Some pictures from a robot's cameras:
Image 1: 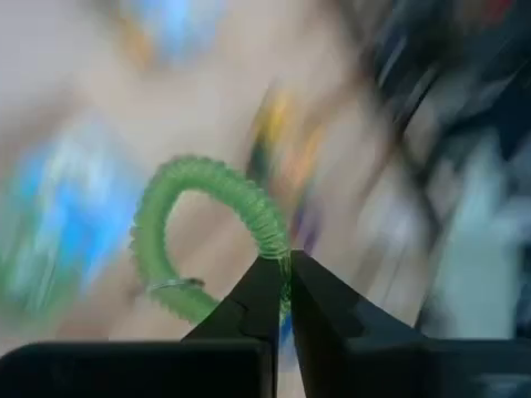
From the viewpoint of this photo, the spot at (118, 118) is 262 mm away.
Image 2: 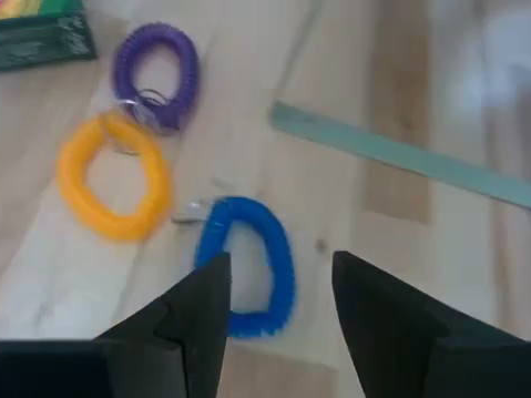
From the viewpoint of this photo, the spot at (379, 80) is 213 mm away.
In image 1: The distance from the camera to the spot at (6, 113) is 210 mm.
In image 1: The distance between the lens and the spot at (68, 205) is 228 mm.
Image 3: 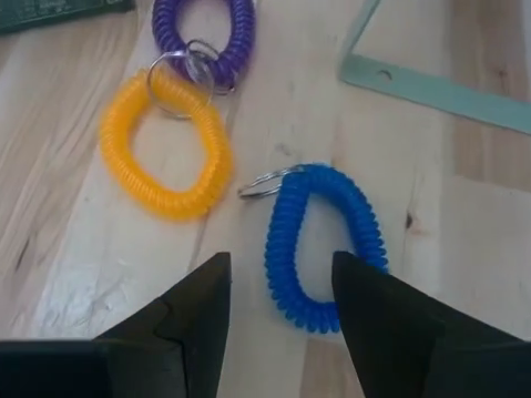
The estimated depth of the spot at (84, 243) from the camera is 117 mm.
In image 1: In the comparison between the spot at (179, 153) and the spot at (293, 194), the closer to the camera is the spot at (179, 153).
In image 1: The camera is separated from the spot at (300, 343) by 87 mm.
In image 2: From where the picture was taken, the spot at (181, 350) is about 55 mm away.
